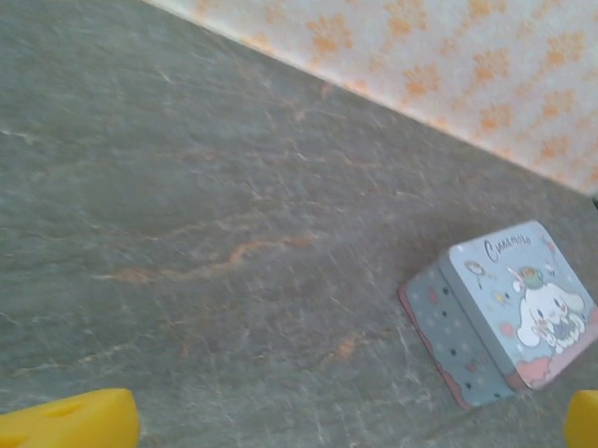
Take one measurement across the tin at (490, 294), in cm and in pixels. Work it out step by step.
Actual size ≈ 12.8 cm
Endpoints: (459, 244), (546, 383)
Size in pixels = √((546 - 459)² + (383 - 244)²) = 164 px
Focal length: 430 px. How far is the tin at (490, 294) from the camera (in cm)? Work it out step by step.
Distance = focal length · actual size / size in pixels = 430 · 12.8 / 164 = 33.6 cm
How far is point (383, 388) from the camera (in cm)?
34.4
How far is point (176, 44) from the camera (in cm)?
42.5
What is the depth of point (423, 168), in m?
0.541
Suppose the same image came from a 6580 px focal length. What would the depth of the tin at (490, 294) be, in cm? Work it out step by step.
Distance = focal length · actual size / size in pixels = 6580 · 12.8 / 164 = 513.6 cm
